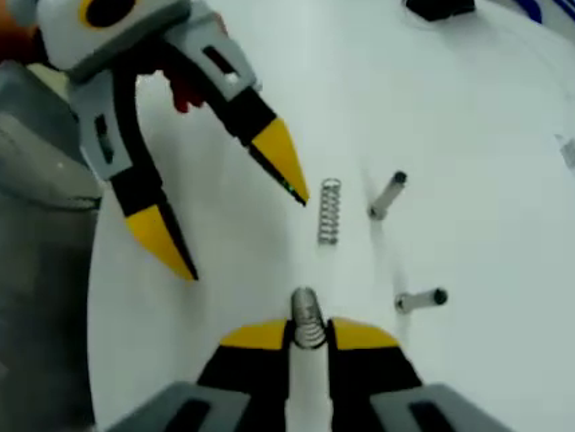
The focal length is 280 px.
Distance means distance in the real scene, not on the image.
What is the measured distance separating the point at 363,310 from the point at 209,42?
0.667ft

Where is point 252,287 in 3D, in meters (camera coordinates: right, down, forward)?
(-0.026, 0.054, 0.205)

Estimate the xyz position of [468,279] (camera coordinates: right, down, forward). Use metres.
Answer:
(0.153, 0.059, 0.203)

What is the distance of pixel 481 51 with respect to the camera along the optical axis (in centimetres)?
32.8

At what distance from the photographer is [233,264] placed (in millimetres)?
211

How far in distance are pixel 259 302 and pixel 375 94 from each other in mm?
239

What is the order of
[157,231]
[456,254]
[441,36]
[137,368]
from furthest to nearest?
1. [441,36]
2. [456,254]
3. [137,368]
4. [157,231]

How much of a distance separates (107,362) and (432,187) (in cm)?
32.6

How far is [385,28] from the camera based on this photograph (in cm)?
33.0

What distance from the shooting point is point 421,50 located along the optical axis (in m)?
0.314

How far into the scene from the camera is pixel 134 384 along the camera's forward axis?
6.80 inches

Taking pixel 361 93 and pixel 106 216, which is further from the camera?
pixel 361 93

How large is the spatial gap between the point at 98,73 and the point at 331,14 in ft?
1.190

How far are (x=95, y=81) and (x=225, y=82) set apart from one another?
0.074 meters

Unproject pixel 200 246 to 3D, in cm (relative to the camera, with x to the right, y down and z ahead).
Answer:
(-6.9, 2.5, 21.5)

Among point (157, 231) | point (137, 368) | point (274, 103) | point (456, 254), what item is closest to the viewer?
point (157, 231)

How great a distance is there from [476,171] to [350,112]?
0.484ft

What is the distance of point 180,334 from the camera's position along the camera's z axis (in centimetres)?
19.0

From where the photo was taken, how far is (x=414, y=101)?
27.4 cm

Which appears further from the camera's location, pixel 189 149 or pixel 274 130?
pixel 189 149

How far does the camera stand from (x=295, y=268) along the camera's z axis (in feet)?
0.690

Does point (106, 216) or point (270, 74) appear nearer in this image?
point (106, 216)

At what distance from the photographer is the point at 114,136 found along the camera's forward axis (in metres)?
0.121
